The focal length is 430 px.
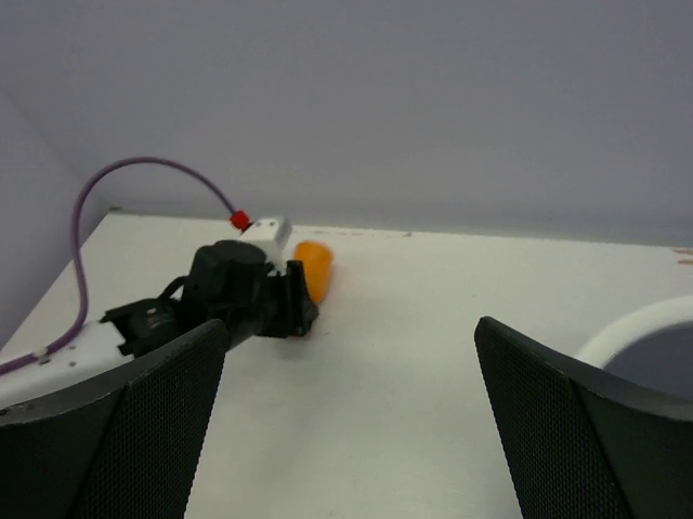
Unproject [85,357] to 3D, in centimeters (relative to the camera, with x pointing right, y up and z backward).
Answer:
(-22.0, -7.4, -34.3)

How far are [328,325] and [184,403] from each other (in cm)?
52.3

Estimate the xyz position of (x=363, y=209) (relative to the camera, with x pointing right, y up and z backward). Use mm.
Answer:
(14, 100, -745)

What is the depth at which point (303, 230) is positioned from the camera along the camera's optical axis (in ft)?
2.520

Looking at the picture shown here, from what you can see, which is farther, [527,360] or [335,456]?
[335,456]

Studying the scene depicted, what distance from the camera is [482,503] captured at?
458 mm

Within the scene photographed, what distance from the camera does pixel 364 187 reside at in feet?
2.311

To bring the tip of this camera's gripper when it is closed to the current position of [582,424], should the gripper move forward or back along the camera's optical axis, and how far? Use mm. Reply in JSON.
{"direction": "back", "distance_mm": 68}

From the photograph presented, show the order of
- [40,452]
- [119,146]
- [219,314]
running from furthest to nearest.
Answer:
[119,146]
[219,314]
[40,452]

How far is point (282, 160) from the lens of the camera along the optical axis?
70.2cm

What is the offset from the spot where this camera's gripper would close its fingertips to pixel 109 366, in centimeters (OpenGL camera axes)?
(-19.9, -6.3, -19.4)

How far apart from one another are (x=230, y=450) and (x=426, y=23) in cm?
57.2

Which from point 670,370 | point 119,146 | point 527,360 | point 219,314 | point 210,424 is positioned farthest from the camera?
point 119,146

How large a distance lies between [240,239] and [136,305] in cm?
12.5

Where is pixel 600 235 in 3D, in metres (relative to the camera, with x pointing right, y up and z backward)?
(0.375, 0.048, -0.646)

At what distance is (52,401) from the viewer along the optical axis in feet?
0.253

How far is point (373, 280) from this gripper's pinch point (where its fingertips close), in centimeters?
52.0

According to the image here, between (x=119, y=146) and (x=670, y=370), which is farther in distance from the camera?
(x=119, y=146)

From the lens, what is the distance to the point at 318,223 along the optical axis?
0.784 m

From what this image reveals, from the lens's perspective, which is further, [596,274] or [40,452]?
[596,274]

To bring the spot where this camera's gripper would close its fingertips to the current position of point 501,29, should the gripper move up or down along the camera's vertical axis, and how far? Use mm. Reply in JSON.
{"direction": "up", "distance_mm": 282}

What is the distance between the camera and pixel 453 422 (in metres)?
0.515

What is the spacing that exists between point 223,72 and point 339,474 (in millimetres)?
554

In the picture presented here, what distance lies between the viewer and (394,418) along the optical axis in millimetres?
531

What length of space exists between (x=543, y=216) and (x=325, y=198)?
1.178 feet

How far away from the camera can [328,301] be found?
0.659 m

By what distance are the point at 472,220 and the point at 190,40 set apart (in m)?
0.494
